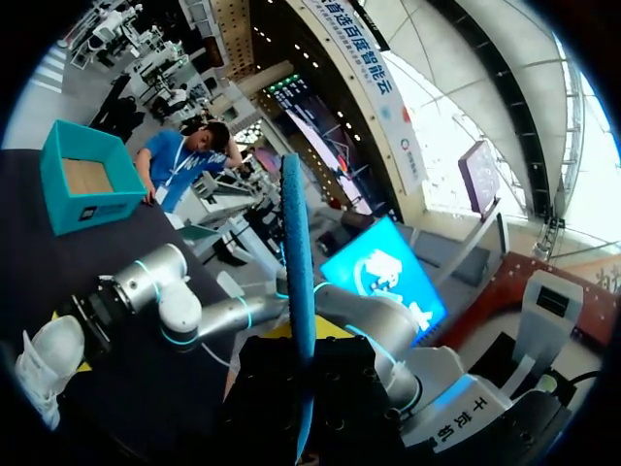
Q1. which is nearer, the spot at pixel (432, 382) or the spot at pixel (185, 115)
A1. spot at pixel (432, 382)

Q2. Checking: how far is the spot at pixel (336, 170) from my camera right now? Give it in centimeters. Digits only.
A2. 712

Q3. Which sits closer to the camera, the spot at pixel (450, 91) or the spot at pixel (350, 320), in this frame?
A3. spot at pixel (350, 320)

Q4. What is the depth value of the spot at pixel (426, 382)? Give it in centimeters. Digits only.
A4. 36

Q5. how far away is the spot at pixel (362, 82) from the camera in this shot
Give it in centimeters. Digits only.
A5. 530

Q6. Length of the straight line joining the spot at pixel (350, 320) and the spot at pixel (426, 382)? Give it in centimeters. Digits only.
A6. 32

